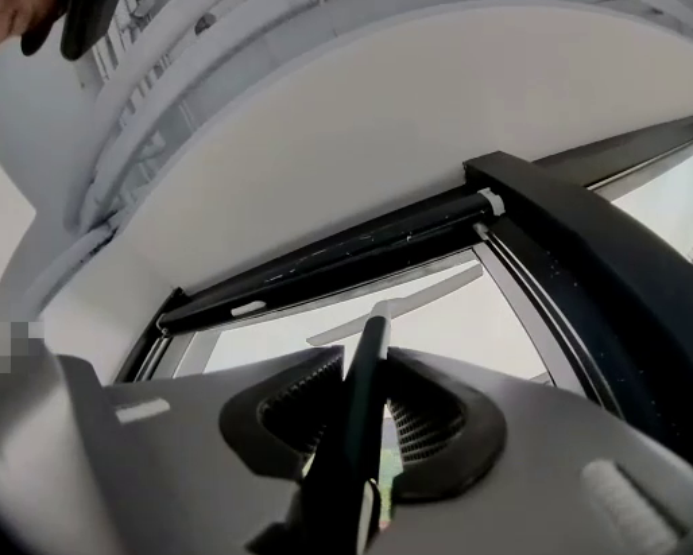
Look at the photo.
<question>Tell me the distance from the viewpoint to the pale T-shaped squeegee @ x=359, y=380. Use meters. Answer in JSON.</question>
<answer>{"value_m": 0.10}</answer>
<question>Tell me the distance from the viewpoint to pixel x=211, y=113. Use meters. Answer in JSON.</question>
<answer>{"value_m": 0.25}</answer>
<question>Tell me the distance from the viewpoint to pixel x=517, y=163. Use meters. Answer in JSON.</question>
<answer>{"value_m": 0.21}</answer>
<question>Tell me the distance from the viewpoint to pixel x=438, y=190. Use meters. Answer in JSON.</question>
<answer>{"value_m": 0.33}</answer>
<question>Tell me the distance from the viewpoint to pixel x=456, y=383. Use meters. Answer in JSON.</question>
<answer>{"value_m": 0.07}</answer>
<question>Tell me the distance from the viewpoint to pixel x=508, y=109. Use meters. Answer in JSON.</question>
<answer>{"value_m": 0.20}</answer>
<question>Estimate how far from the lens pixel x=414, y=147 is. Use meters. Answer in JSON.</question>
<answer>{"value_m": 0.28}</answer>
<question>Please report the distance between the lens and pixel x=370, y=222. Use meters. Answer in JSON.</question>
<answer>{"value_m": 0.38}</answer>
